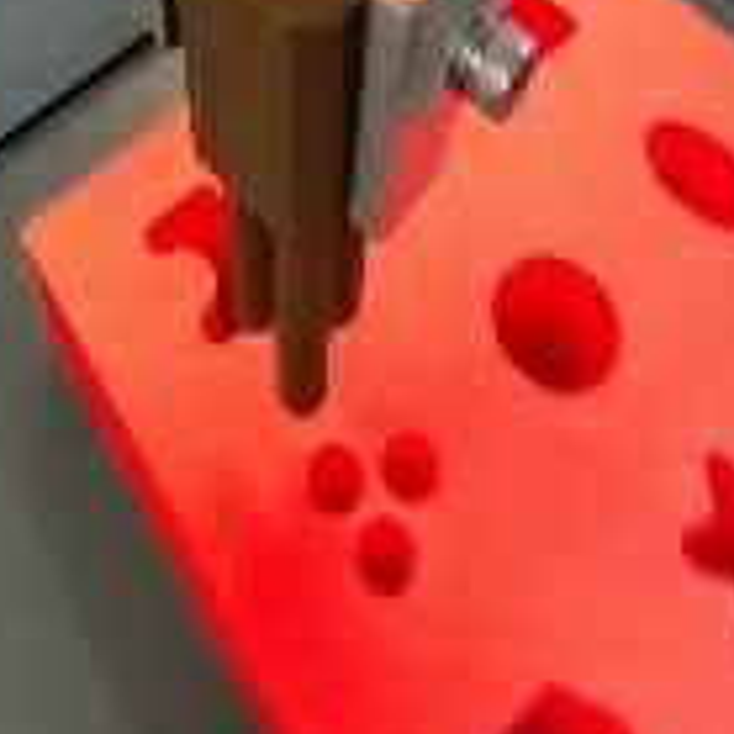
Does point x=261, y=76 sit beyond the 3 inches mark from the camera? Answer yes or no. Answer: Yes.
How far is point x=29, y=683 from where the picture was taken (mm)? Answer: 241 millimetres.
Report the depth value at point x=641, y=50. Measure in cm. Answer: 29.4 centimetres.
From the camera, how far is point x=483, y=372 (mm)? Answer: 238 millimetres.
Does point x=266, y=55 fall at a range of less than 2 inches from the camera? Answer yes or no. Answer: No.
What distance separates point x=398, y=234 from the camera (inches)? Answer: 10.1 inches.
